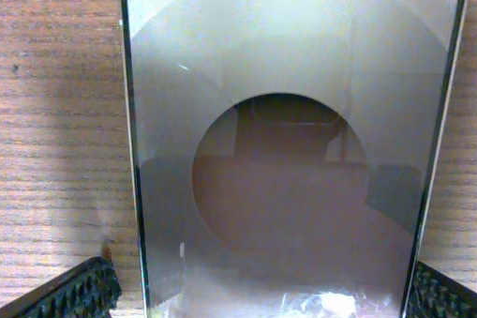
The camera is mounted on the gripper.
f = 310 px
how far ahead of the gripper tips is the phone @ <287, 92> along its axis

0.007 m.

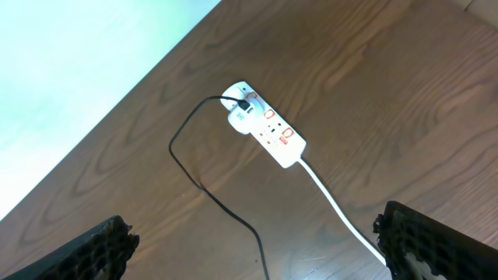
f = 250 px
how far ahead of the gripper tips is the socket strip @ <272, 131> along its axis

0.382 m.

